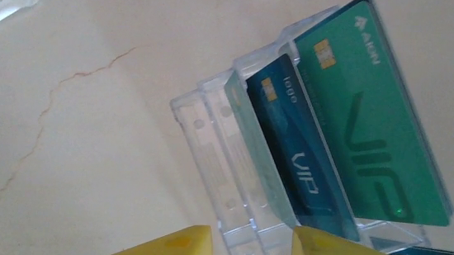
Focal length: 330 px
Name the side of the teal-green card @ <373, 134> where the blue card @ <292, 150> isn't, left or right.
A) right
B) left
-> A
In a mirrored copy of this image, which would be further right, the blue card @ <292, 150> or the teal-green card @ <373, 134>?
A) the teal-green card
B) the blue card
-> B
